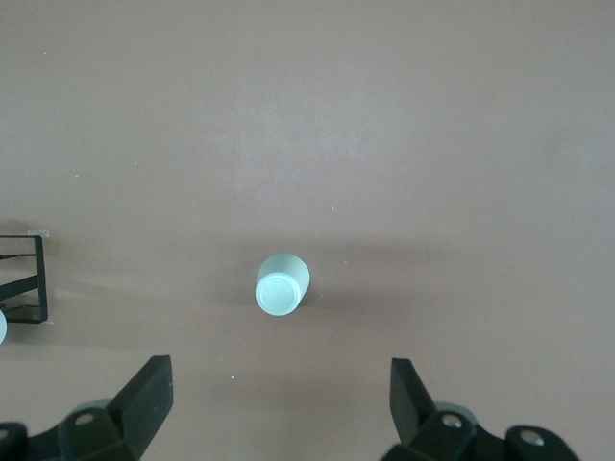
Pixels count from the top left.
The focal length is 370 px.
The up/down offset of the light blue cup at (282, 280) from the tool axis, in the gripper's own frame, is 1.3 inches down.
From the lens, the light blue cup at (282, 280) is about 17.7 inches away.
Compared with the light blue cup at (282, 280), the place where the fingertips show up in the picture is lower.
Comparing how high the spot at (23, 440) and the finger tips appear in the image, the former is lower.
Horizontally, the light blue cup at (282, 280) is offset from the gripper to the left.
